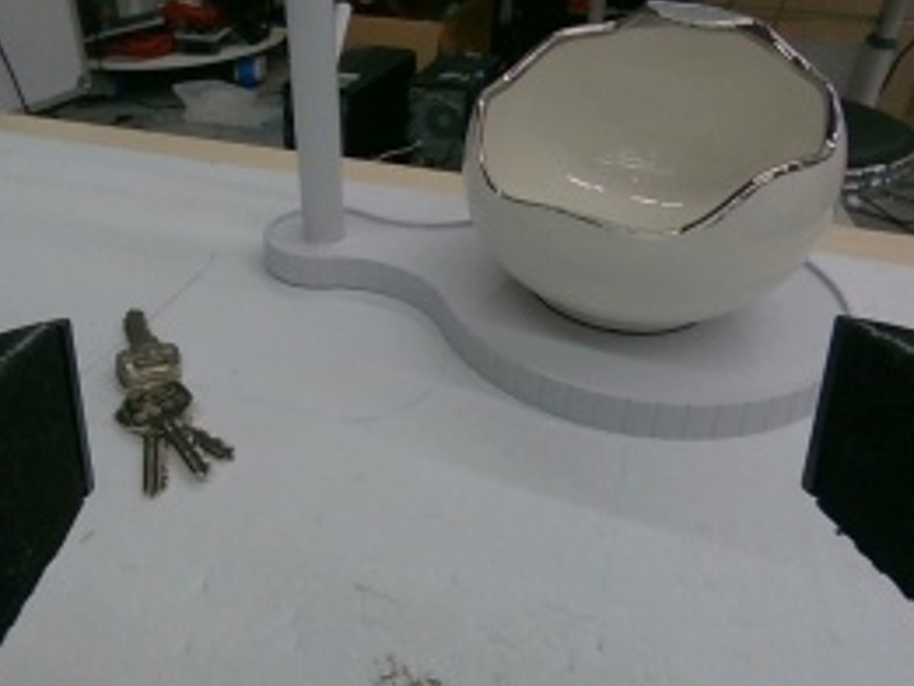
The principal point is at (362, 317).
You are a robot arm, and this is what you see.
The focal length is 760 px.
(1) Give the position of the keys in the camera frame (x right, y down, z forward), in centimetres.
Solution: (-7.5, 3.3, 27.6)
